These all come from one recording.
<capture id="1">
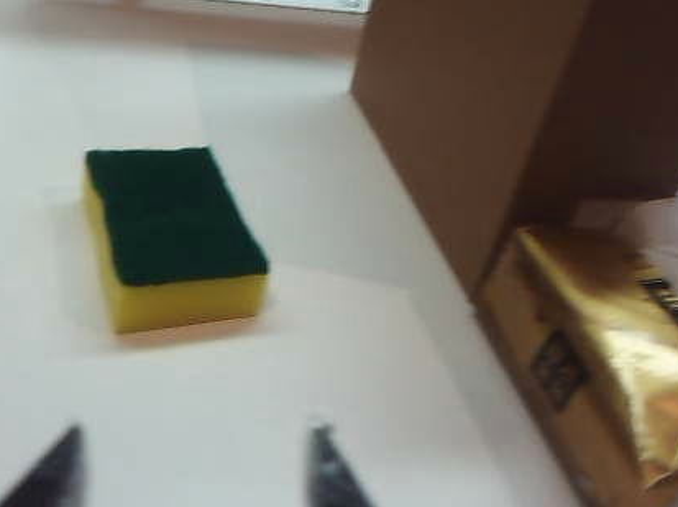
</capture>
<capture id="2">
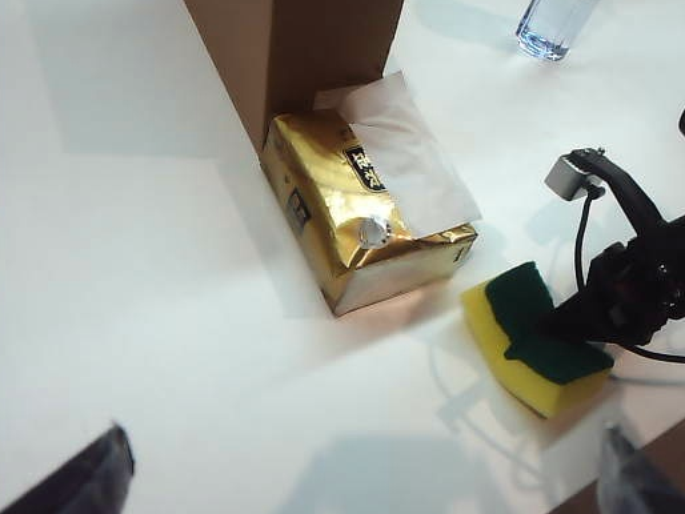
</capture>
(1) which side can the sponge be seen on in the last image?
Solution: Right.
